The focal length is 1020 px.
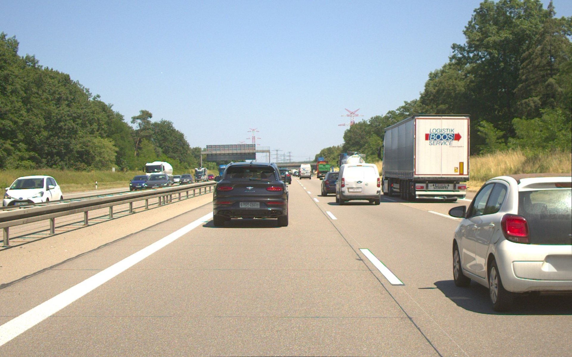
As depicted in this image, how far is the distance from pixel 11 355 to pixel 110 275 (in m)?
6.31

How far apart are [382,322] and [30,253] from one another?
9920 millimetres

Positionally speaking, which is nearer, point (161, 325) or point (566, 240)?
point (566, 240)

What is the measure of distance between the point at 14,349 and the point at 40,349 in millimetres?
209

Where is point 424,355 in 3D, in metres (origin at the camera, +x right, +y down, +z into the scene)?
(1.15, 1.48, 8.41)

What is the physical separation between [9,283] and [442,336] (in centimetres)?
660

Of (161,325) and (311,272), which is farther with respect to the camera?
(311,272)

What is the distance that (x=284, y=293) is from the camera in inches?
497

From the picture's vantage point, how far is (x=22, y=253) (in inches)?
727

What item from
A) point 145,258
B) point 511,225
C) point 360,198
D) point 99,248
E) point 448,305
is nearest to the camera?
point 511,225

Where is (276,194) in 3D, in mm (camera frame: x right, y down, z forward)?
(-177, 463, 24574)

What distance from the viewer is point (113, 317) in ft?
34.2

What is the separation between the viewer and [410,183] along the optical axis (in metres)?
55.5

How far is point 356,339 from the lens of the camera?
30.1 ft

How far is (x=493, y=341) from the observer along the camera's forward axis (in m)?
9.09

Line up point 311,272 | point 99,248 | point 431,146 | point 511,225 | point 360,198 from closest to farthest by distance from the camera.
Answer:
point 511,225 → point 311,272 → point 99,248 → point 360,198 → point 431,146

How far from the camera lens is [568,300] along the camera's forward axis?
9.13 metres

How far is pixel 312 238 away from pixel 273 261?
5406 mm

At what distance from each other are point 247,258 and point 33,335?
26.8 feet

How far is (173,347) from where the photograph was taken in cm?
874

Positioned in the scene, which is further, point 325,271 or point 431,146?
point 431,146

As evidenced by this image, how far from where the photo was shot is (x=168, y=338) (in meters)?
9.22

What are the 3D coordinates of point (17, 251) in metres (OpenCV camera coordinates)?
(-4.94, 1.42, 18.93)
